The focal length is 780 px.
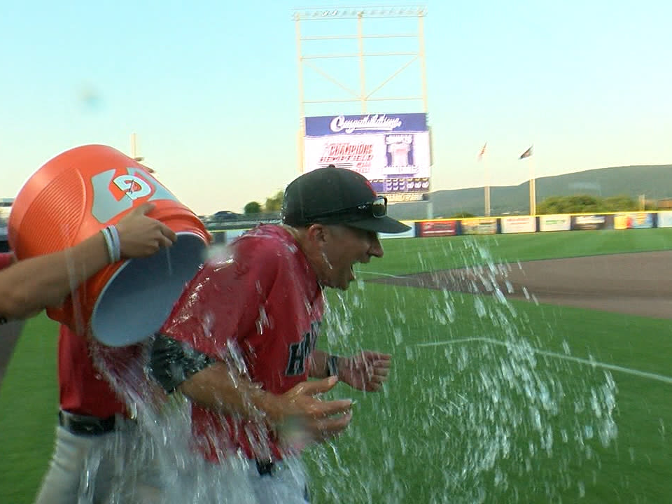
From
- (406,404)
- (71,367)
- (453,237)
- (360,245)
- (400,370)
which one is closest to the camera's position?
(360,245)

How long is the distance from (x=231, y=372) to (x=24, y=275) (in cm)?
54

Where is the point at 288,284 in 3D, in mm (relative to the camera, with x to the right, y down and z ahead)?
(-129, 88, 2102)

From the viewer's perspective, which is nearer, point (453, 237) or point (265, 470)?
point (265, 470)

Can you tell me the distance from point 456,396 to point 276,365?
4948mm

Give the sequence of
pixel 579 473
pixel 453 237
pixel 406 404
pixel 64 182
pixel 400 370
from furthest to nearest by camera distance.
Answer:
pixel 453 237
pixel 400 370
pixel 406 404
pixel 579 473
pixel 64 182

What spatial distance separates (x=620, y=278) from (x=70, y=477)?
19.6m

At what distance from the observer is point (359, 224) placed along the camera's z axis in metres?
2.23

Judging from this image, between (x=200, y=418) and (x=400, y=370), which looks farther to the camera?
(x=400, y=370)

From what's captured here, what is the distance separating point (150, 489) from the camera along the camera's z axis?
2.51m

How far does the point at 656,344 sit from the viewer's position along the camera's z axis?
9.47m

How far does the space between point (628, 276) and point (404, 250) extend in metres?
18.4

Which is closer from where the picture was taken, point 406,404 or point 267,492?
point 267,492

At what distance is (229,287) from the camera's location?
198 cm

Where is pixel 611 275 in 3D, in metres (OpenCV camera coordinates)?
(7.62, 0.65, 21.71)

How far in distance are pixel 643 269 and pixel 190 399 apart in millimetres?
23629

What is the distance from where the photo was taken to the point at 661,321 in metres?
11.6

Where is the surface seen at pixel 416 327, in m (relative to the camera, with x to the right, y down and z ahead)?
(1.16, 1.09, 11.26)

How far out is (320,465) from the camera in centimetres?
516

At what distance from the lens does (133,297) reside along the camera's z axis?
7.16ft

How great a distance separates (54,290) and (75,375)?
44.7 inches

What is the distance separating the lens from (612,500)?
4388 mm

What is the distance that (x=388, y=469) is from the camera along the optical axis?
4.91 m
